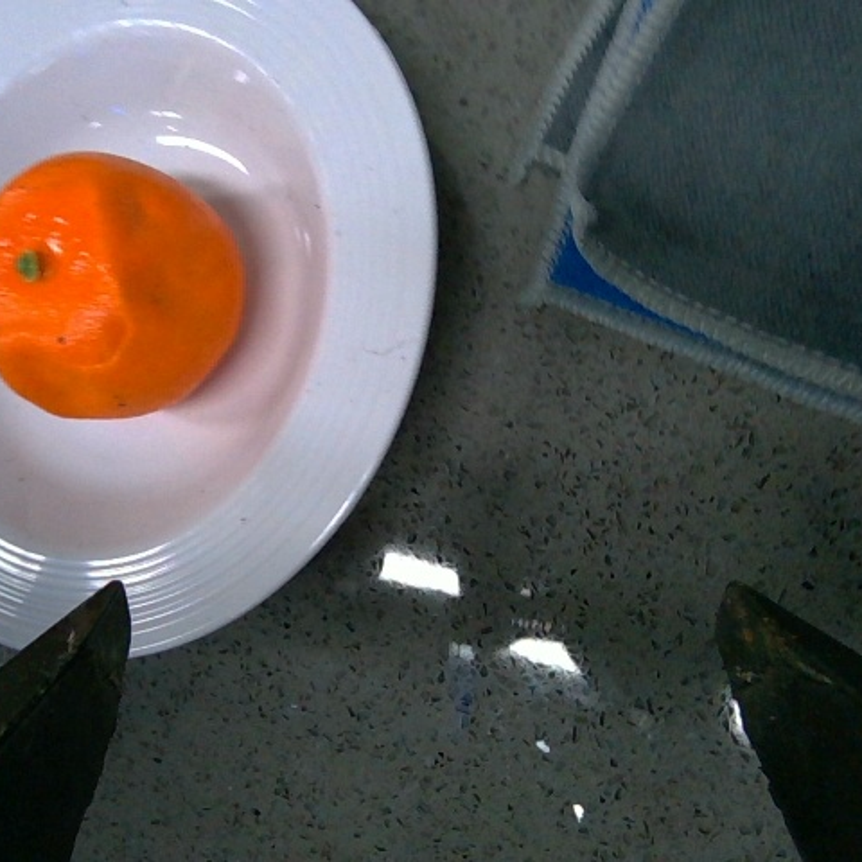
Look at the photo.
Can you tell me the distance from the gripper's fingers to the big white ridged plate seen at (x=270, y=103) (metres)?
Distance is 0.163 metres.
